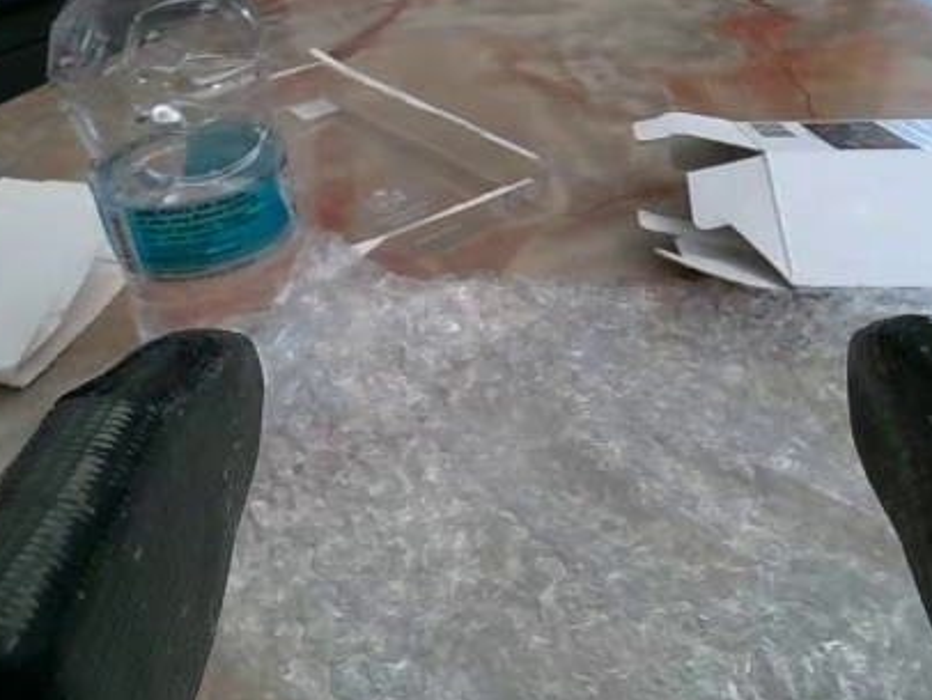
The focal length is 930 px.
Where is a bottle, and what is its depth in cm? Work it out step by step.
Pixel: (154, 67)
Opposite edges: (73, 119), (265, 82)
Apparent span = √((265 - 73)² + (119 - 82)²) = 196 px
Real span ≈ 4.7 cm
Depth = focal length · real span / apparent span = 930 · 4.7 / 196 = 22.3 cm
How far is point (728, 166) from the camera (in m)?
0.30
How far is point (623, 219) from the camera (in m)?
0.32
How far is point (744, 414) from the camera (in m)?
0.22
